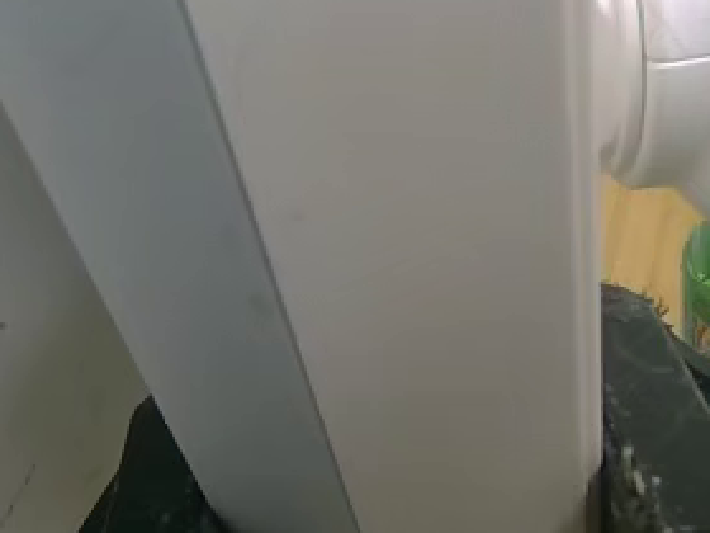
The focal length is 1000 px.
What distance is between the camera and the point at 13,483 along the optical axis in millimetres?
95

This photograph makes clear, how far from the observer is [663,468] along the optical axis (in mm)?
66

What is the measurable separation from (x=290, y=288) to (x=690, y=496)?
0.03 metres

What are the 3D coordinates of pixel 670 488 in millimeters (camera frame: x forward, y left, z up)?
(64, -20, -14)

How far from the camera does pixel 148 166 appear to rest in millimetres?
56

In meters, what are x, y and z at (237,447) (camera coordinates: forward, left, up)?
(0.066, 0.008, -0.012)

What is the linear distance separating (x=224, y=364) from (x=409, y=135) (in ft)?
0.06

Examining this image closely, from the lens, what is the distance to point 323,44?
5.3 cm

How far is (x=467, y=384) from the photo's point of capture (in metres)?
0.06

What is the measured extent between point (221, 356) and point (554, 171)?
22 mm

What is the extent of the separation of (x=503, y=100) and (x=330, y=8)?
0.01 m

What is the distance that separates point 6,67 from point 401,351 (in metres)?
0.03

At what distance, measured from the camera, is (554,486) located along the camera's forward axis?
6.8 centimetres

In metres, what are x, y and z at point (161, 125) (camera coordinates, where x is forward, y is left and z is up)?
(0.054, 0.011, 0.008)

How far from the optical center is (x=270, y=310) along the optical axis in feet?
0.19

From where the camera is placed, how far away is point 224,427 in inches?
2.54

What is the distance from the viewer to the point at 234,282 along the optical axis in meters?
0.06
